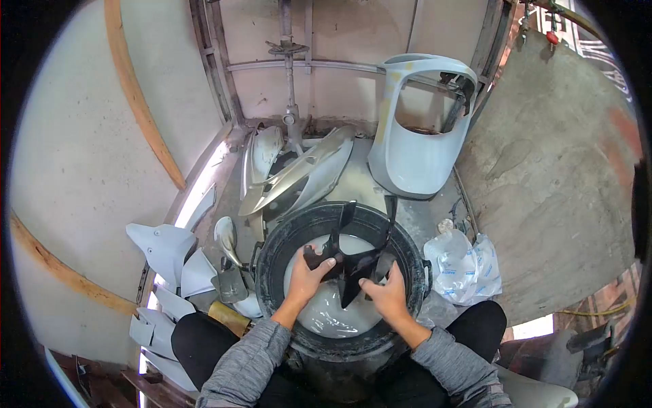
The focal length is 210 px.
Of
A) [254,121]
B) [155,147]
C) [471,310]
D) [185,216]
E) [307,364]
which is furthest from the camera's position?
[254,121]

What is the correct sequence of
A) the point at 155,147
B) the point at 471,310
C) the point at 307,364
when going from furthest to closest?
the point at 155,147 → the point at 307,364 → the point at 471,310

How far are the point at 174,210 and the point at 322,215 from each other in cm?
68.2

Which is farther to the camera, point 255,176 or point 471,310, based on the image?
point 255,176

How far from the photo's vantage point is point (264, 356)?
274 mm

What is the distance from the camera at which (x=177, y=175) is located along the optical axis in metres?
0.756

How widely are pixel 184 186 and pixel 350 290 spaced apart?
0.865 m

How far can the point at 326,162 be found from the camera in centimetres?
82.7

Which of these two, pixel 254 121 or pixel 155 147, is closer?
pixel 155 147

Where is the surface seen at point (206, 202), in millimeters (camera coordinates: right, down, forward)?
(-592, -41, 885)

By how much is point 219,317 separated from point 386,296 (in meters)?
0.525

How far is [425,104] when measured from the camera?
3.125 feet

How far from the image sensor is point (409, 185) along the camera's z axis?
828mm

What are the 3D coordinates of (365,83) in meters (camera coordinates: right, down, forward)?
(0.192, -0.682, 0.964)

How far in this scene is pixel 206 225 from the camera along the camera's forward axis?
32.39 inches

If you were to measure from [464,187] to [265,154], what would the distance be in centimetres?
101.0

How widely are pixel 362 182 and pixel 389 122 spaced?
32.0cm

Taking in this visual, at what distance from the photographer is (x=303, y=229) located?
26.14 inches

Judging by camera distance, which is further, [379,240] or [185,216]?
[185,216]

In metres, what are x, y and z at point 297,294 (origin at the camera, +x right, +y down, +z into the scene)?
(-0.063, 0.160, 0.375)

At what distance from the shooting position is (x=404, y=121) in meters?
1.066

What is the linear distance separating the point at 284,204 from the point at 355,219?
343mm

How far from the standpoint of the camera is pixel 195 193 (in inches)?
36.14
